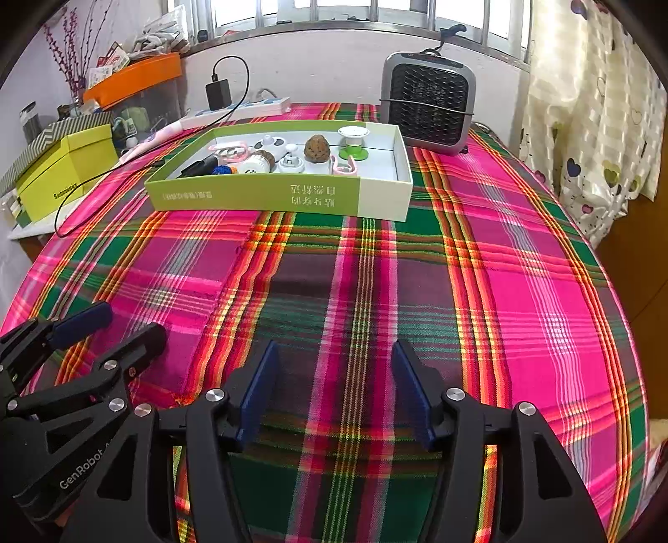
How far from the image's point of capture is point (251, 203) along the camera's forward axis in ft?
0.63

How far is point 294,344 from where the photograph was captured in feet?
0.42

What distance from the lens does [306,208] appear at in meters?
0.19

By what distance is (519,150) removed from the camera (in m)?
0.48

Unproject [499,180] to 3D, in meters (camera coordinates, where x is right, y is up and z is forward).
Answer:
(0.209, 0.125, 0.255)

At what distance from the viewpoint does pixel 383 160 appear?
0.26m

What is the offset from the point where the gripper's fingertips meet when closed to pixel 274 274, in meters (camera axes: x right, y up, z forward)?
(-0.037, 0.040, 0.028)

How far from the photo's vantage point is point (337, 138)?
0.27m

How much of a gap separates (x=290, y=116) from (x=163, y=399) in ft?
1.54

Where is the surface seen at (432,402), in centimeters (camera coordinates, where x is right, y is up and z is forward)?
(3.2, -3.9, 7.0)

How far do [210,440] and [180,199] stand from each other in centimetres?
21.0

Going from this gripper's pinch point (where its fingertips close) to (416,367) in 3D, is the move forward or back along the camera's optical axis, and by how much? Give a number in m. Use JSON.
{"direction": "back", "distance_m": 0.039}

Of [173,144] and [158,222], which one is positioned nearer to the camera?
[158,222]

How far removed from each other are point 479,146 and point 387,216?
12.14 inches

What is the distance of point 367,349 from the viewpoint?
125 millimetres

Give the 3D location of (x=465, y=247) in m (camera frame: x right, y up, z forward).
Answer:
(0.099, 0.025, 0.173)

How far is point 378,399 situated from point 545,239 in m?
0.22

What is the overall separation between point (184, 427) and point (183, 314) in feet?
0.30

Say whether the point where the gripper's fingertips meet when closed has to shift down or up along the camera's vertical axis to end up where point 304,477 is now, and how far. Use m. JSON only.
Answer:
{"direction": "down", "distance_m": 0.047}

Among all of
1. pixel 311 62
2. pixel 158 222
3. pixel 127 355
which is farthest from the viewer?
pixel 311 62

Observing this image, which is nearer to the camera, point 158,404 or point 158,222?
point 158,404

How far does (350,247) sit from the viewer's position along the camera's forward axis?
0.560 feet

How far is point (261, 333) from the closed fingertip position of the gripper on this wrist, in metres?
0.04

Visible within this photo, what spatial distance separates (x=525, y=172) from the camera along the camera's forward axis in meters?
0.29

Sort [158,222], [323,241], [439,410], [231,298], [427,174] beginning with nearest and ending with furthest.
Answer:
[439,410], [231,298], [323,241], [158,222], [427,174]

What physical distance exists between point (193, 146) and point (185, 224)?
12.8 cm
